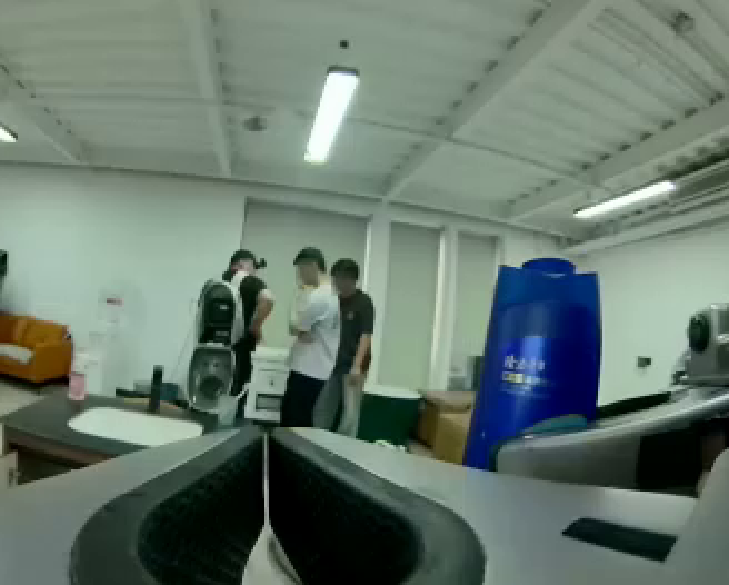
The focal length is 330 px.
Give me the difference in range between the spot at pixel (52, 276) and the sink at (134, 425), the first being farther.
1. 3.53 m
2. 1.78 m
2
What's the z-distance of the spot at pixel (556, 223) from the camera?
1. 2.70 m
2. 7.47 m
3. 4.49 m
3
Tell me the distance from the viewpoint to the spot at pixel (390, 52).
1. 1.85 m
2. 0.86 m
1
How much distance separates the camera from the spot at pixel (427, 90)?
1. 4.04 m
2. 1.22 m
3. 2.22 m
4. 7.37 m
3
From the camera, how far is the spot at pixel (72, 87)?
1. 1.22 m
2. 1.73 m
2
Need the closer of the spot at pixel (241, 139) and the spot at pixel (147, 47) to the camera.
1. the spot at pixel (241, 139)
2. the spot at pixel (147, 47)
2
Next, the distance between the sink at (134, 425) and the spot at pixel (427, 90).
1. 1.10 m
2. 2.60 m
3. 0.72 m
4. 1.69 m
2
